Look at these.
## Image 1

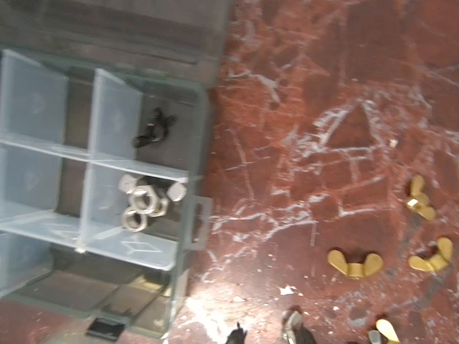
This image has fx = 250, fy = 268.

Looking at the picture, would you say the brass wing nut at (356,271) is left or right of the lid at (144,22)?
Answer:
right
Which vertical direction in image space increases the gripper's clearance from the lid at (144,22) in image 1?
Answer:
down
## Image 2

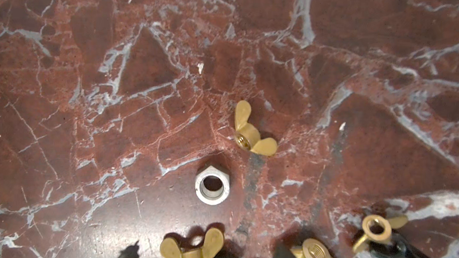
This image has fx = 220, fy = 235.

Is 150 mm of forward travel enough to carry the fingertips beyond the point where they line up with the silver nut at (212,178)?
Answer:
Yes.
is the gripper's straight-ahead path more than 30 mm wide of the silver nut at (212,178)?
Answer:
No.
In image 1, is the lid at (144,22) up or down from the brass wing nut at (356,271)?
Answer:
up
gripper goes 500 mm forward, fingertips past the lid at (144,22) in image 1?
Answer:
Yes.
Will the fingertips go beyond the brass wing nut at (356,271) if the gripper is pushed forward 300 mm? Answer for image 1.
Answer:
Yes.
